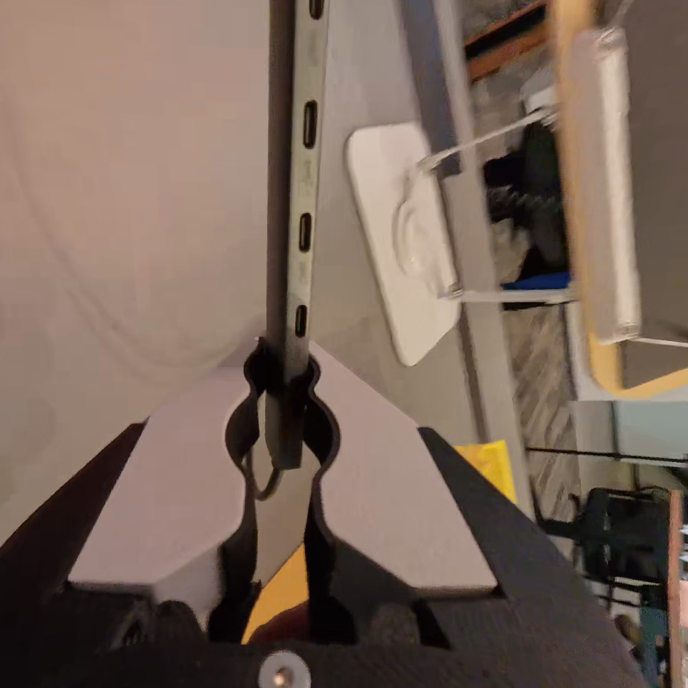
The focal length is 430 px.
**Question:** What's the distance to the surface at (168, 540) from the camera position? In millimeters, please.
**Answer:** 63 mm

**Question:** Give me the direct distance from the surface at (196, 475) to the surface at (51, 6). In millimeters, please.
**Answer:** 241 mm

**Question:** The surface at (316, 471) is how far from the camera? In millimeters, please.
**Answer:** 320 mm

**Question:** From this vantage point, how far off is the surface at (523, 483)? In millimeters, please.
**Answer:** 773 mm

